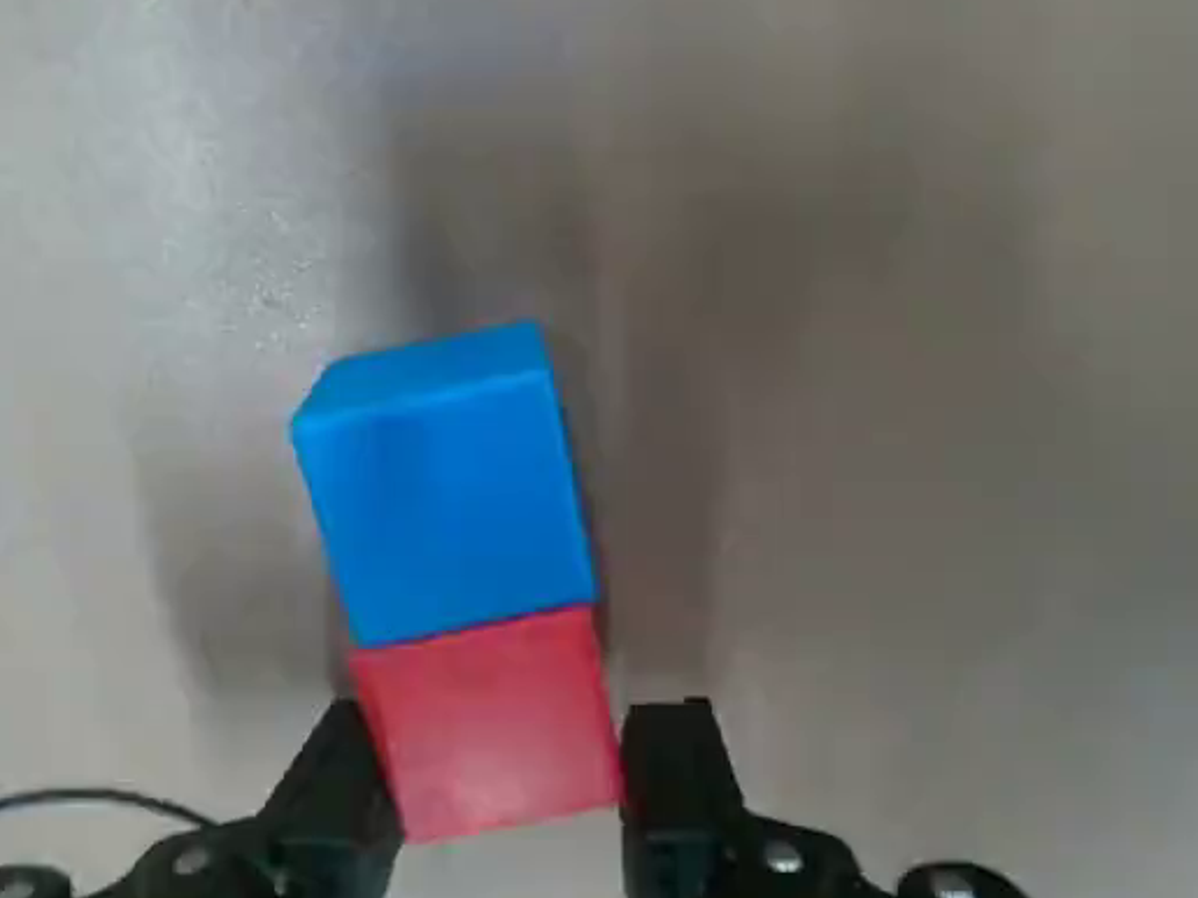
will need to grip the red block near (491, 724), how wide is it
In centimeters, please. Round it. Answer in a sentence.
The red block near (491, 724) measures 3cm across.
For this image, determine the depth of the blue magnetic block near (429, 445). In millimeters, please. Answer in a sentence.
The blue magnetic block near (429, 445) sits 114mm from the camera.
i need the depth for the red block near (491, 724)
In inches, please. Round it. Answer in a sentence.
The red block near (491, 724) appears at a camera distance of 5in.
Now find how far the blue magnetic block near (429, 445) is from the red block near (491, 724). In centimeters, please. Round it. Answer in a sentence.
The distance from the red block near (491, 724) to the blue magnetic block near (429, 445) is 4cm.
